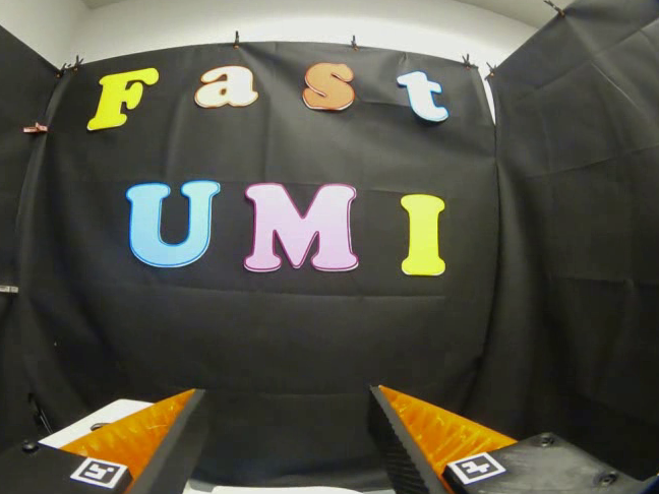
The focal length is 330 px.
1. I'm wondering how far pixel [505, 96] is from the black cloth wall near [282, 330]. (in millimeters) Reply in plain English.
Straight-line distance, the black cloth wall near [282, 330] to pixel [505, 96]: 1575 mm.
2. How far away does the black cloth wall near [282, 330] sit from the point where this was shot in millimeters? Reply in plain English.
The range from the camera to the black cloth wall near [282, 330] is 988 mm.
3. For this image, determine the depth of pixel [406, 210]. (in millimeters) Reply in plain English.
The camera is separated from pixel [406, 210] by 1177 mm.
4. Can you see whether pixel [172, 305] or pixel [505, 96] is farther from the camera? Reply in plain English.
Given pixel [172, 305] and pixel [505, 96], the farther one from the lens is pixel [505, 96].
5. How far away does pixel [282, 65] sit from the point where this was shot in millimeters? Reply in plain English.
Relative to the camera, pixel [282, 65] sits at a depth of 1292 mm.
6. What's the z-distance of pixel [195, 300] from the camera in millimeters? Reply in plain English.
Relative to the camera, pixel [195, 300] sits at a depth of 963 mm.
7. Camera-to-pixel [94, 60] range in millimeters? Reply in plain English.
As far as I can tell, pixel [94, 60] is 1185 mm from the camera.
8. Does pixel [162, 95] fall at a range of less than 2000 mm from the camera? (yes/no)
yes
